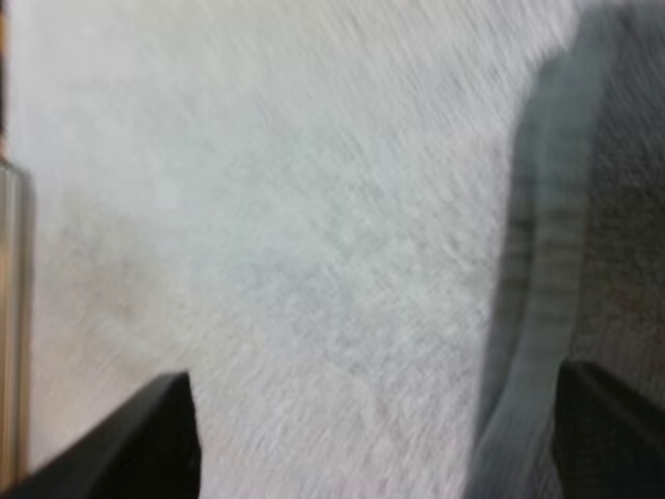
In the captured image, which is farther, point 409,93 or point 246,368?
point 246,368

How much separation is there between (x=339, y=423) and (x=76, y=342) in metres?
0.266

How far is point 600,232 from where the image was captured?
0.173 metres

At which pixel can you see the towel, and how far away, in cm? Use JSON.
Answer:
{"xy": [624, 209], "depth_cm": 16.8}

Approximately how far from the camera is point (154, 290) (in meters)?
0.360

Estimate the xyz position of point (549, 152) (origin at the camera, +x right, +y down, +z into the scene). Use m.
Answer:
(0.060, -0.031, 0.182)

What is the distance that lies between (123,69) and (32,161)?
16.7 centimetres

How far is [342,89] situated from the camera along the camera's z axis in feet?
0.788

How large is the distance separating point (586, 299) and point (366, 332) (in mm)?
88

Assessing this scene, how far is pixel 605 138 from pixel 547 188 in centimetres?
2.1

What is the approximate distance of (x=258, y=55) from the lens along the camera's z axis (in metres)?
0.276

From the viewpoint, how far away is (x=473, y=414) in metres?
0.208

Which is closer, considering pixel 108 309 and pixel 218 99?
pixel 218 99

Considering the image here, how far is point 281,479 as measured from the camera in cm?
28.5

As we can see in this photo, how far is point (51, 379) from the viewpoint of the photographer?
48.7cm

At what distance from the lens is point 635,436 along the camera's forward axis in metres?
0.110

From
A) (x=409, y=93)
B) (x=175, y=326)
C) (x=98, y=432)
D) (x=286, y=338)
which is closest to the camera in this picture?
(x=98, y=432)

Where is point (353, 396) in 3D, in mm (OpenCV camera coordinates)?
(5, 54, 248)
